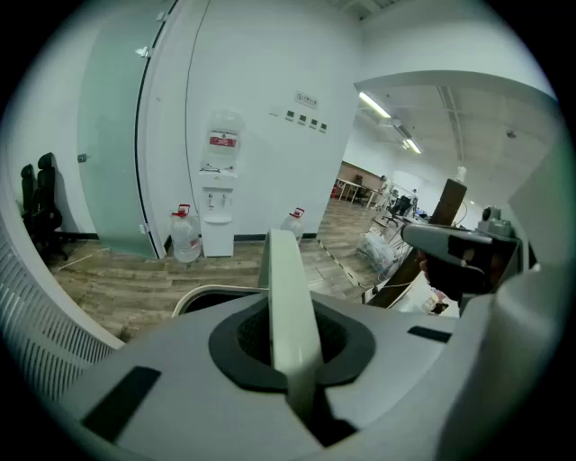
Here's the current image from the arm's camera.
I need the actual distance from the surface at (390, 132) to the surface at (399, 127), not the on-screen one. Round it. 0.9 m
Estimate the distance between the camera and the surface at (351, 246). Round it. 2.0 m
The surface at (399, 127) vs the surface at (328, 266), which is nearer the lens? the surface at (328, 266)
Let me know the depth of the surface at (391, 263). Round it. 1.5 m
